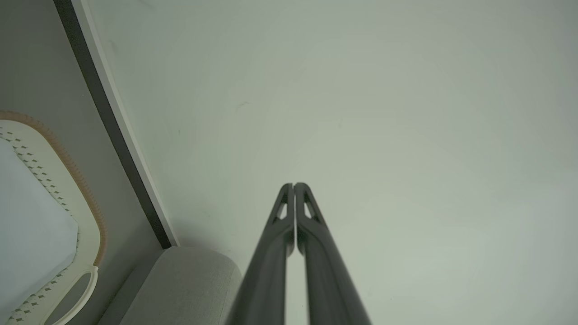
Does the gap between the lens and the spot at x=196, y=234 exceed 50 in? Nope.
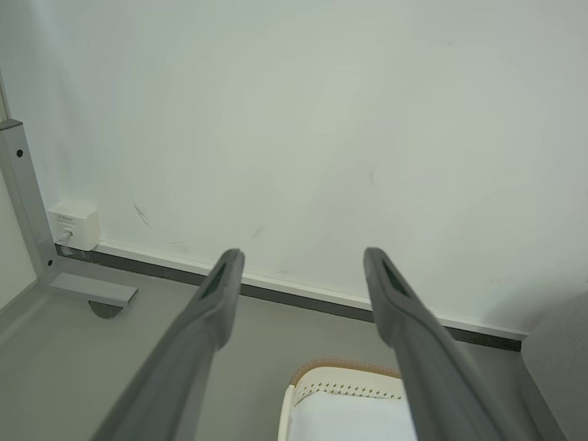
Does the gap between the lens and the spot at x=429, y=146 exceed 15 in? Yep.
